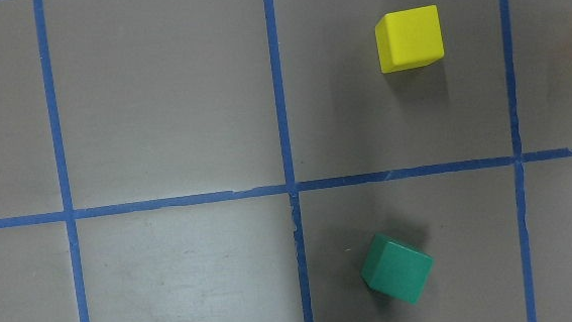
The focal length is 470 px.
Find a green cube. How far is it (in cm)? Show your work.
Pixel: (396, 270)
Endpoints: (366, 257), (426, 281)
Size in the image = √((426 − 366)² + (281 − 257)²) = 65 px
True size ≈ 6.2 cm
Distance from the camera = focal length × true size / size in the image = 470 × 6.2 / 65 = 44.8 cm
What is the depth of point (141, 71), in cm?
49.4
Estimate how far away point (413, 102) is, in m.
0.495
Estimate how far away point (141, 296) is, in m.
0.505
